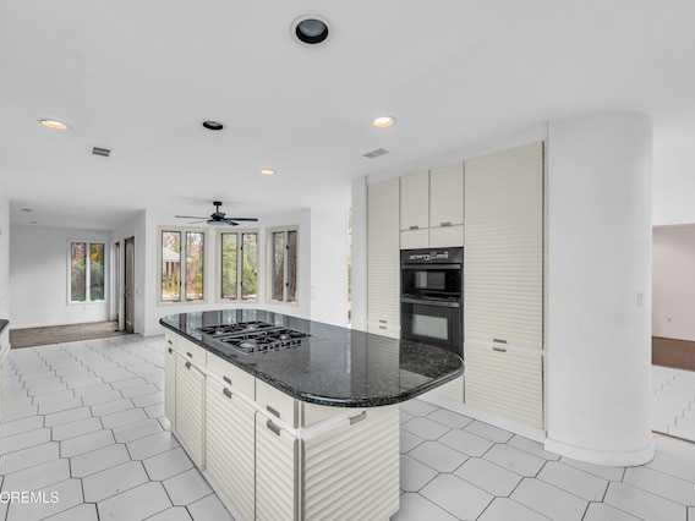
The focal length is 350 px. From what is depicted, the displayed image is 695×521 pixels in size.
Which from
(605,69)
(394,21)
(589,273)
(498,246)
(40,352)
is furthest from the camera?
(40,352)

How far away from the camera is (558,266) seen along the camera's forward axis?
264cm

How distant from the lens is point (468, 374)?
318 centimetres

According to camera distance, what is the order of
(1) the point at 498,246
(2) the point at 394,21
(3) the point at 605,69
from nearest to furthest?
(2) the point at 394,21
(3) the point at 605,69
(1) the point at 498,246

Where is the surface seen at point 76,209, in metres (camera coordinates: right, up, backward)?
(-4.71, 0.88, -5.85)

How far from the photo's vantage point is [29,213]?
616 cm

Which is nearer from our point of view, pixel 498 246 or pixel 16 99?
pixel 16 99

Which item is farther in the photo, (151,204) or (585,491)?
(151,204)

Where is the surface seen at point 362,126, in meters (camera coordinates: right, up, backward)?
(0.11, 1.02, -2.67)

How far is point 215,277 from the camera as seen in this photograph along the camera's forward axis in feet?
23.3

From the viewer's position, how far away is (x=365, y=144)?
121 inches

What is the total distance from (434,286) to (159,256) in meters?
5.39

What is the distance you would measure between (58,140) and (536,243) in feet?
12.9

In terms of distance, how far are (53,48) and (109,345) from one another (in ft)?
17.8

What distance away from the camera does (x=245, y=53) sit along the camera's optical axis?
5.62 ft

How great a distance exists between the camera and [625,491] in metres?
2.19

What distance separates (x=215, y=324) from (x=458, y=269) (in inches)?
83.8

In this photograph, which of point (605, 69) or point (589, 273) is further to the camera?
point (589, 273)

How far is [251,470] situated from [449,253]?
2396mm

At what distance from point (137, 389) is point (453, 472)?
326 centimetres

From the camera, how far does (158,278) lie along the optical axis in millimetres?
6481

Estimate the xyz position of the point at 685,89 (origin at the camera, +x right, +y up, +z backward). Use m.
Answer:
(2.00, 1.01, -2.18)

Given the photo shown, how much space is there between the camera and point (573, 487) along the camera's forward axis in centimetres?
222
